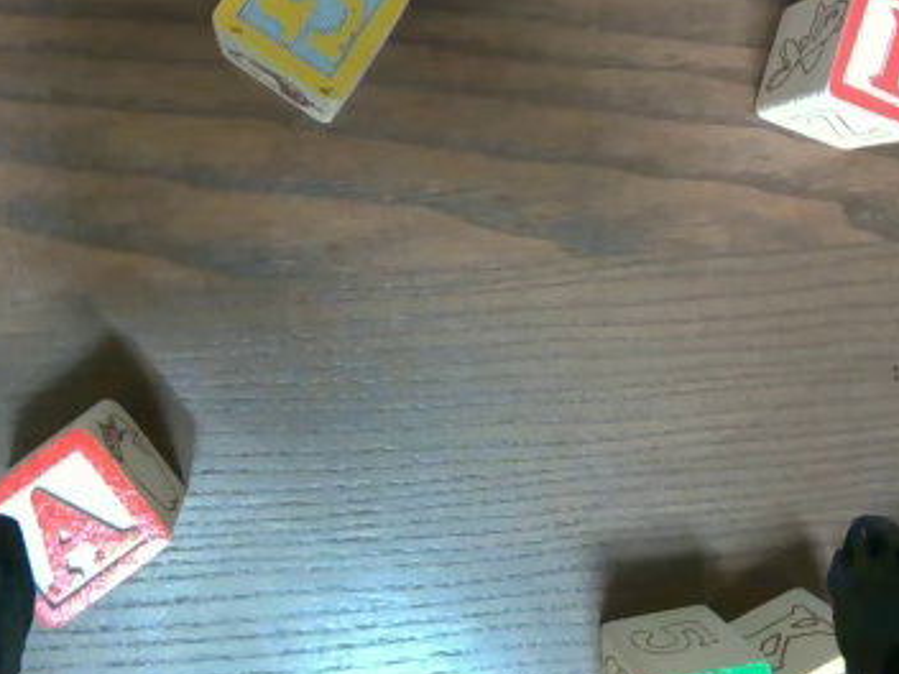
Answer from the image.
- Suppose a caption reads 'the cube at (93, 496) appears on the right side of the block at (869, 39)'. Is the caption correct?
= no
- After a 90-degree clockwise rotation of the image, is the cube at (93, 496) positioned below or above the block at (869, 39)?
= above
